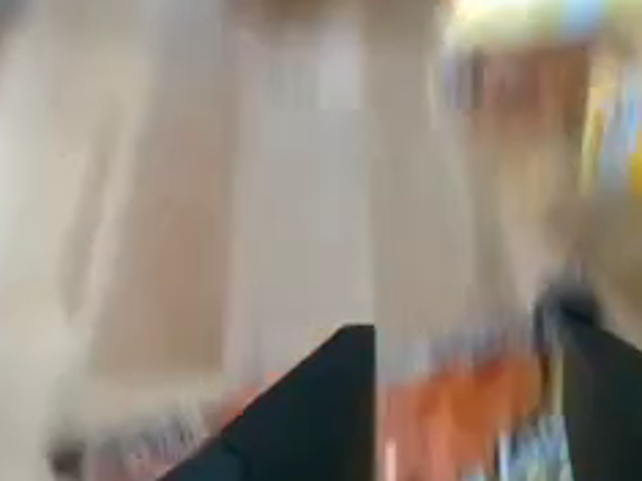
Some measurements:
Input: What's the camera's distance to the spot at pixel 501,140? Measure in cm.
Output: I'd say 31.1 cm.
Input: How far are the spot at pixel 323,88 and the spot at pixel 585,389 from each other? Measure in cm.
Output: Estimated: 24.7 cm.
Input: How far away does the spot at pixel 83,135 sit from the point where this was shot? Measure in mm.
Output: It's 315 mm away.
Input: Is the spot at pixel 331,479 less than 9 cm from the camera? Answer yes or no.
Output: Yes.
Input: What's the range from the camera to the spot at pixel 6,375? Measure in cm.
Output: Somewhere near 25.5 cm.
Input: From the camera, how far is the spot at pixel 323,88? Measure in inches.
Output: Somewhere near 13.0 in.
